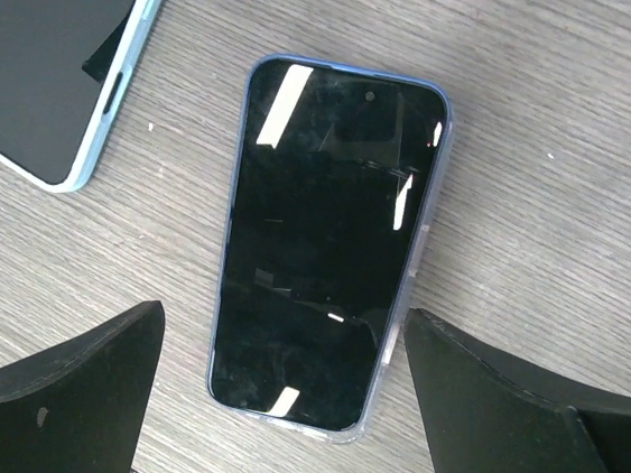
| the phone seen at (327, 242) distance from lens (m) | 0.169 |
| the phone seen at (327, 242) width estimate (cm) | 7.6 |
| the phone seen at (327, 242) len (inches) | 5.8 |
